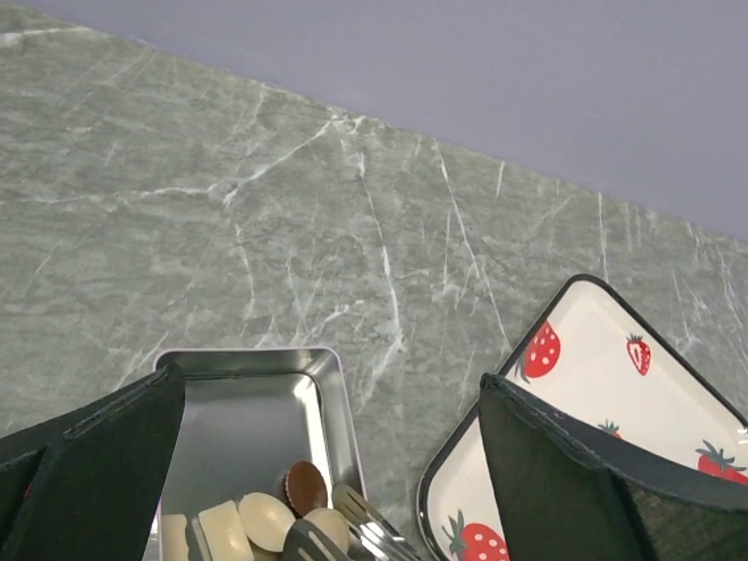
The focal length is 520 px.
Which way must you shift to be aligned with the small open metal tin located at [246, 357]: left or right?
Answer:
left
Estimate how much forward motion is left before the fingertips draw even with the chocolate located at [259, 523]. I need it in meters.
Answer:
0.018 meters
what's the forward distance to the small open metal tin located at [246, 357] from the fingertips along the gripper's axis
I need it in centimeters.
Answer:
10.9 centimeters
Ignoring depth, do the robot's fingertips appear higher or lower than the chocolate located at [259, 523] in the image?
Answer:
higher
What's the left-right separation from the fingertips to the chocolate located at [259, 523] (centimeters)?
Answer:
4.7 centimeters to the left
